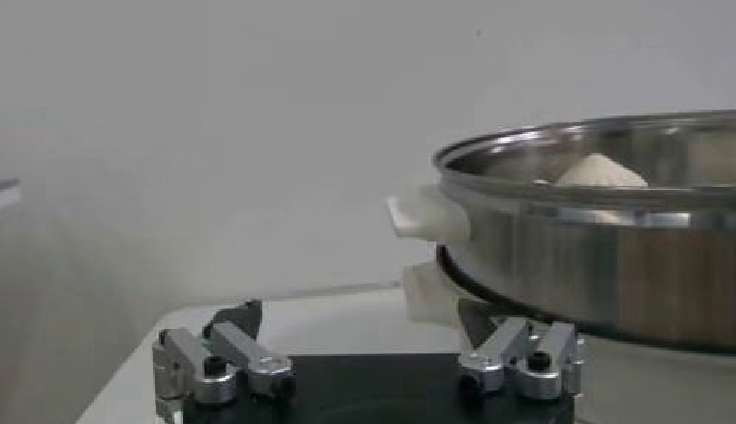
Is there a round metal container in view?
Yes, there is a round metal container on the right.
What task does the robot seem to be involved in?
Handling food in a steamer
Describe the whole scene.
A shiny round metal pot or steamer with pale handles stands on a white surface at the right, with a pale, domed item showing above its rim. A black gripper with silver jointed fingers reaches in from the bottom edge. Behind everything is a plain grey wall.
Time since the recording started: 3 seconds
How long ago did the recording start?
The recording started 3 seconds ago.
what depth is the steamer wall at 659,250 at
Approximately 8.6in.
